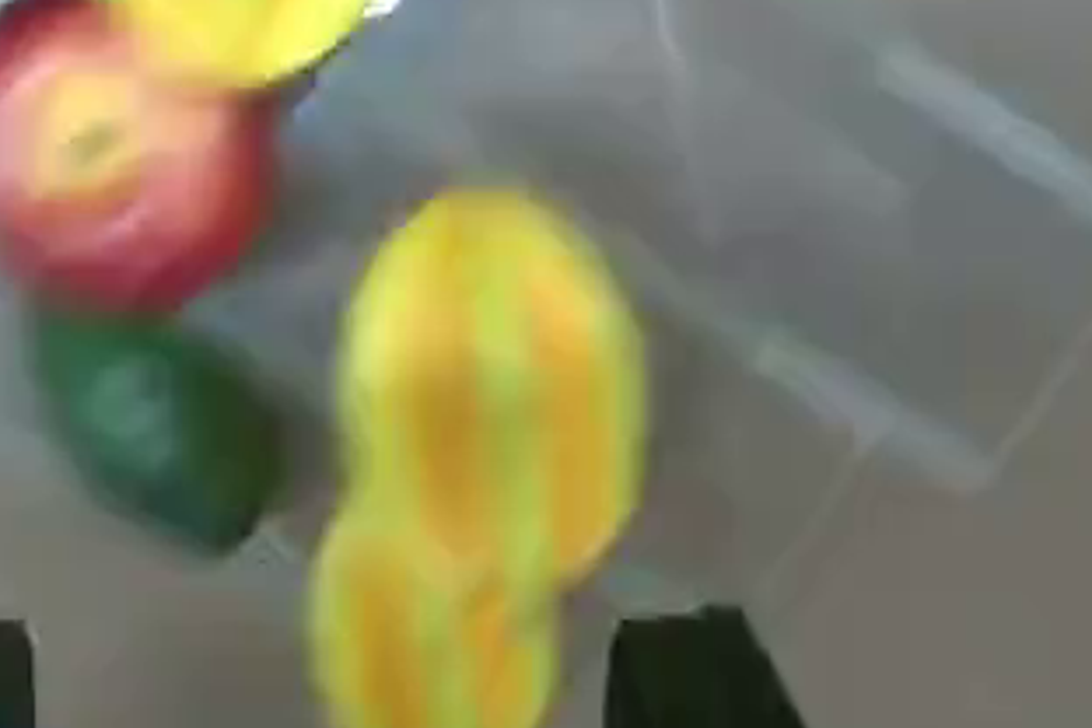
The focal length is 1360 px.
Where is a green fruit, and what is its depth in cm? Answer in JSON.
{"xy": [162, 418], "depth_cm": 38.0}
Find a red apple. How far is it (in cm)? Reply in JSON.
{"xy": [113, 183], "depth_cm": 29.7}
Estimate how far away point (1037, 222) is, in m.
0.477
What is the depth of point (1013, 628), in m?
0.495
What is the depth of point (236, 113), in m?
0.303
